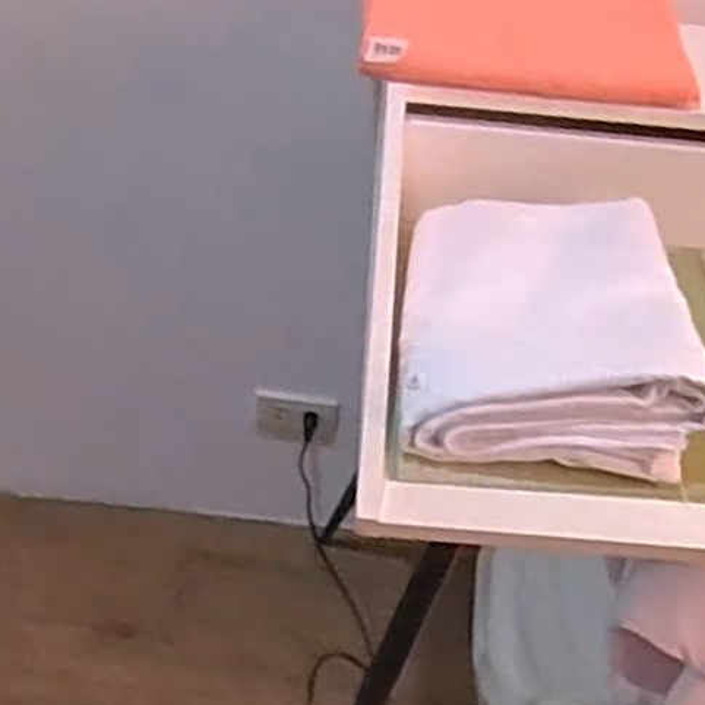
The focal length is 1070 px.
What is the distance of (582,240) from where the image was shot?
3.133ft

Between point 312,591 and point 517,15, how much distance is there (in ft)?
2.978

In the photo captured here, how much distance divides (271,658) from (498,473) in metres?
0.800

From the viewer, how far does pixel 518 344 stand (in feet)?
2.758

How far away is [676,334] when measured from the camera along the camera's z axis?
83.5 cm

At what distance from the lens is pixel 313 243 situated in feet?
4.959

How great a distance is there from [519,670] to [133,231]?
2.693 ft

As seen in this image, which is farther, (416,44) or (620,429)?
(416,44)

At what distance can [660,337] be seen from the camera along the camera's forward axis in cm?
83.5

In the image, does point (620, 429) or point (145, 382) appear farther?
point (145, 382)

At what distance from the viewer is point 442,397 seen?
0.801 metres

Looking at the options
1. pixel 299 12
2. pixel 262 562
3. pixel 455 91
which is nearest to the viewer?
pixel 455 91

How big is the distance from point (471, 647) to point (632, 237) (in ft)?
2.458

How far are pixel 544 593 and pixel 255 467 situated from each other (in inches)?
18.85

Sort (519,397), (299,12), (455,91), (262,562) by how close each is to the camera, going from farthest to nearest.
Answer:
(262,562), (299,12), (455,91), (519,397)

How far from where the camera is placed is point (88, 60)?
1484 mm

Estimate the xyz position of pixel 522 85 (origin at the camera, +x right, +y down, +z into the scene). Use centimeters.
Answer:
(14.8, -23.1, 94.1)

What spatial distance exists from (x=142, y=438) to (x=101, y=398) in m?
0.091

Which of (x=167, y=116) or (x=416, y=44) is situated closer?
(x=416, y=44)

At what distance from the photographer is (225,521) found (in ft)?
5.331

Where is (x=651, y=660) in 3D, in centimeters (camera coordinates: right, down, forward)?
(28.5, 29.4, 100.7)

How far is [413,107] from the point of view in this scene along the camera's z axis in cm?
99.7

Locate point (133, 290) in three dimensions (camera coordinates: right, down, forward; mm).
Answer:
(-327, -92, 1602)
